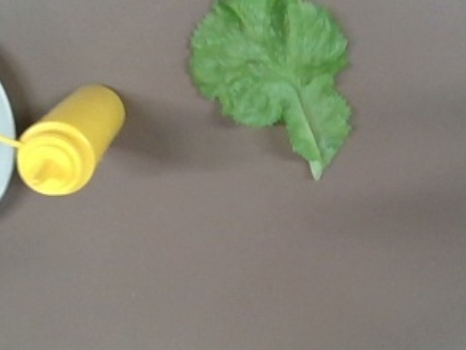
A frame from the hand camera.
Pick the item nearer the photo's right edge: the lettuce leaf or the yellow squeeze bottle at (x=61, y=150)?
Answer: The lettuce leaf.
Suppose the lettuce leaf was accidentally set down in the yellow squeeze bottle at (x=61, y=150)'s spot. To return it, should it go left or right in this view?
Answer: Right.
